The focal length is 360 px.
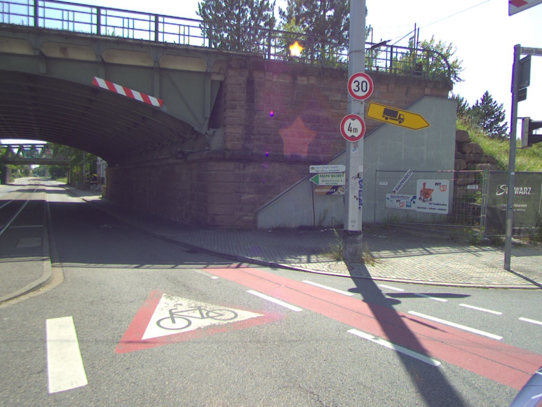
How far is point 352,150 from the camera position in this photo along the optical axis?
42.8ft

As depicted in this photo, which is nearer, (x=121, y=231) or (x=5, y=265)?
(x=5, y=265)

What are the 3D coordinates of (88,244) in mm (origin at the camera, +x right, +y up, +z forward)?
(-4818, -1036, 9331)

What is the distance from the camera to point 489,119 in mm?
52251

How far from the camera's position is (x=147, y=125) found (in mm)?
14822

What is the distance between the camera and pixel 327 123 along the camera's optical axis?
12978 millimetres

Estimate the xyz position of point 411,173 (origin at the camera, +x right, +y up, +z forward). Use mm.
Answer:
(4551, 938, 11727)

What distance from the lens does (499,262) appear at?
310 inches

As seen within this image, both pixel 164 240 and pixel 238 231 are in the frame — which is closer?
pixel 164 240

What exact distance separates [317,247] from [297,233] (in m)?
2.21

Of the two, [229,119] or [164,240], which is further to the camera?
[229,119]

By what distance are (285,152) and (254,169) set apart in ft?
4.10

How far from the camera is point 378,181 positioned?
13415 mm

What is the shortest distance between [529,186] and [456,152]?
4.22m

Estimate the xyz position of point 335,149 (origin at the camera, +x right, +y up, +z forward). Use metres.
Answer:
(2.36, 1.89, 13.13)

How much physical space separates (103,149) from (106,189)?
656cm

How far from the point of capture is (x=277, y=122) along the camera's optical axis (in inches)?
493

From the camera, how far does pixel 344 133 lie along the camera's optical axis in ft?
26.0

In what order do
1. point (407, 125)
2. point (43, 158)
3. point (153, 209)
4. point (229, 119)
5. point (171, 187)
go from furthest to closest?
point (43, 158)
point (153, 209)
point (171, 187)
point (229, 119)
point (407, 125)

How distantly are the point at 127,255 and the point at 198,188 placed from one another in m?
5.36

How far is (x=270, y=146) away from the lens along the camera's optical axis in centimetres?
1251

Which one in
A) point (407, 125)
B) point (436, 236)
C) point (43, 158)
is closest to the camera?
point (407, 125)

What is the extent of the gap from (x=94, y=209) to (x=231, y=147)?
1439cm
